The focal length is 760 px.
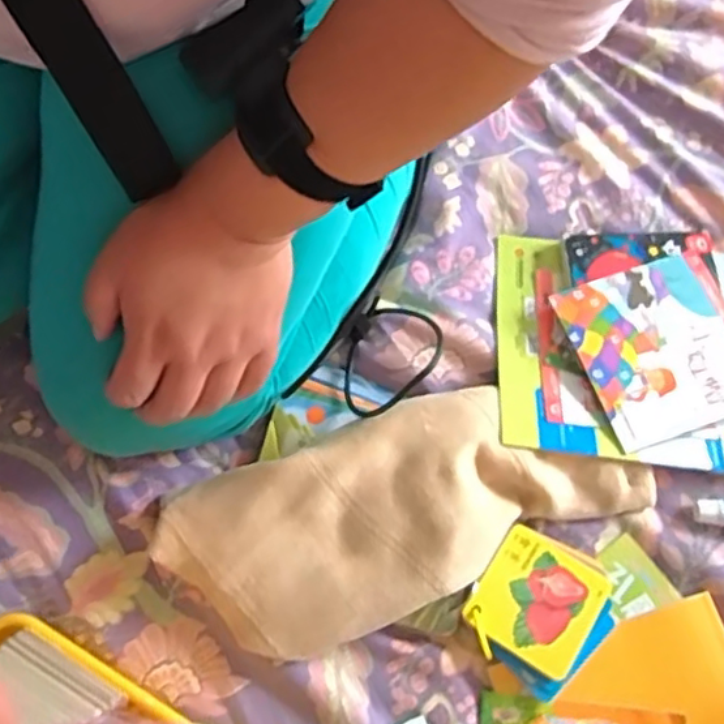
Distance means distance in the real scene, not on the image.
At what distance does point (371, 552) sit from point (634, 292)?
0.292m

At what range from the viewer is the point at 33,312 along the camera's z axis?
51.2 cm

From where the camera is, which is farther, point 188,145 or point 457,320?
point 457,320

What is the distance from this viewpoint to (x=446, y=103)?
0.304 meters

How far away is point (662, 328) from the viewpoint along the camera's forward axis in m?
0.595

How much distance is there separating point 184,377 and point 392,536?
0.196m

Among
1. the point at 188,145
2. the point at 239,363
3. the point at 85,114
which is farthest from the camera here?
the point at 239,363

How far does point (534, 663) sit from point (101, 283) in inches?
14.74

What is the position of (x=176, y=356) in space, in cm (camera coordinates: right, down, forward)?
(-10.3, -0.3, 42.4)

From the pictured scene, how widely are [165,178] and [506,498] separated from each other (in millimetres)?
329

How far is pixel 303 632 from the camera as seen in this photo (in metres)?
0.524

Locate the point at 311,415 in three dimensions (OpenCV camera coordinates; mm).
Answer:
(-39, 41, 589)

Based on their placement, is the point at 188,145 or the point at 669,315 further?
the point at 669,315

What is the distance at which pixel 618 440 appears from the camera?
568 millimetres

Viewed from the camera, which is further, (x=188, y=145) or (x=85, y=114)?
(x=188, y=145)

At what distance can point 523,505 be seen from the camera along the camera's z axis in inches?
22.22

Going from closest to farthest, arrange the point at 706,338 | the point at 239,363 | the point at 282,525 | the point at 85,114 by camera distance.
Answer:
the point at 85,114 < the point at 239,363 < the point at 282,525 < the point at 706,338

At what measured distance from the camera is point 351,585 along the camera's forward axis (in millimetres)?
533

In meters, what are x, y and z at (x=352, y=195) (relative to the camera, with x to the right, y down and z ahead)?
(-0.005, -0.087, 0.394)

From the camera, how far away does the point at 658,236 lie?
2.066ft

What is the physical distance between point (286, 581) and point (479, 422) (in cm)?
17.7

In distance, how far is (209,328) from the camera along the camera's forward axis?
422mm

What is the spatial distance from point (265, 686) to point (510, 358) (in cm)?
29.8
